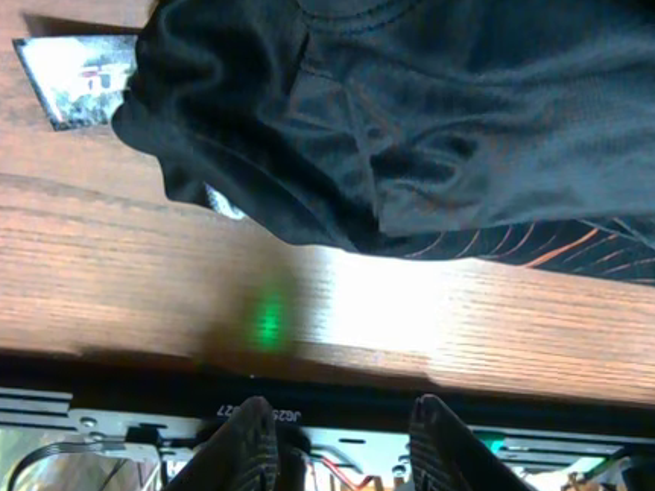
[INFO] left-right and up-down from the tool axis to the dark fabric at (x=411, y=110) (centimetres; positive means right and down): [+2.1, -4.5]
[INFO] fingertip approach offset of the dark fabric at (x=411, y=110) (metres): 0.077
